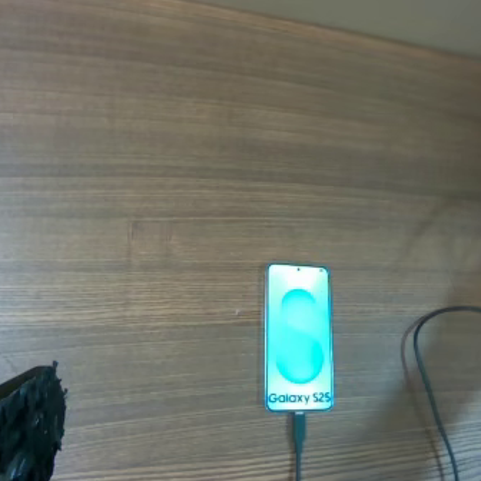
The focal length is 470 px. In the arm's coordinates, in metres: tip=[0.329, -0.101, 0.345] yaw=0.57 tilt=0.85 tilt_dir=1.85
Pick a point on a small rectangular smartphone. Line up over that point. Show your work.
Small rectangular smartphone: at (298, 295)
Spot straight below the gripper: (157, 396)
Gap right in the image: about 0.132 m
Gap up in the image: about 0.102 m
Image right, in the arm's axes = (cos(yaw), sin(yaw)) = (cos(0.57), sin(0.57)) = (0.842, 0.540)
Image up, in the arm's axes = (-sin(yaw), cos(yaw)) = (-0.540, 0.842)
Move = gap right * image right + gap up * image up = 0.132 * (0.842, 0.540) + 0.102 * (-0.540, 0.842) = (0.056, 0.157) m
Target = tip + move = (0.329, -0.101) + (0.056, 0.157) = (0.385, 0.056) m
Distance to move = sqrt(0.056^2 + 0.157^2) = 0.167 m
Lined up already (within 0.02 m)? 0.167 >= 0.02, so no
